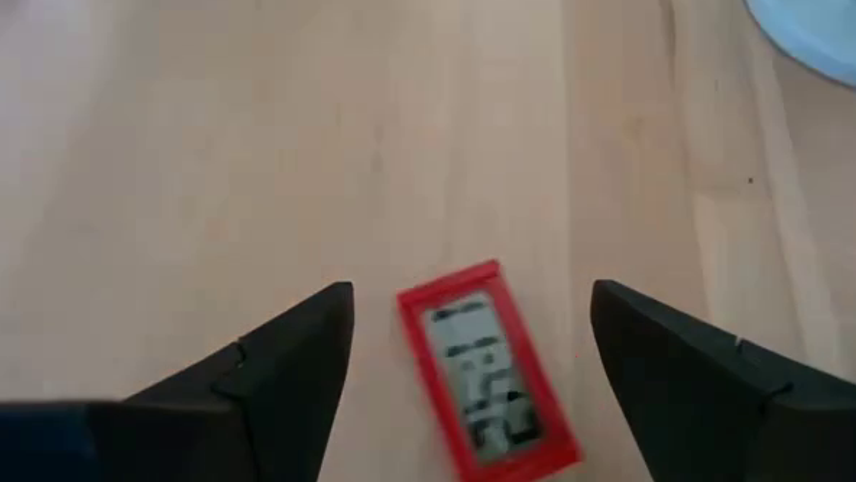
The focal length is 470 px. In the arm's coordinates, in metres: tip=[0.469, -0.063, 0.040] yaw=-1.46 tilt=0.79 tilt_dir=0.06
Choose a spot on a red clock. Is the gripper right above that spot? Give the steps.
Red clock: at (512, 443)
Spot straight below the gripper: (461, 340)
Error right in the picture ≈ 0.015 m
Error up in the picture ≈ -0.030 m
Picture right, in the arm's axes = (cos(yaw), sin(yaw)) = (cos(-1.46), sin(-1.46)) = (0.111, -0.994)
Picture up, in the arm's axes = (-sin(yaw), cos(yaw)) = (0.994, 0.111)
Move = error right · picture right + error up · picture up = 0.015 · (0.111, -0.994) + (-0.030) · (0.994, 0.111) = (-0.028, -0.018) m
New position = tip + move = (0.469, -0.063) + (-0.028, -0.018) = (0.441, -0.081) m
Length of the move = √((-0.028)² + (-0.018)²) = 0.033 m
Lined up (within 0.02 m)? 0.033 ≥ 0.02, so no
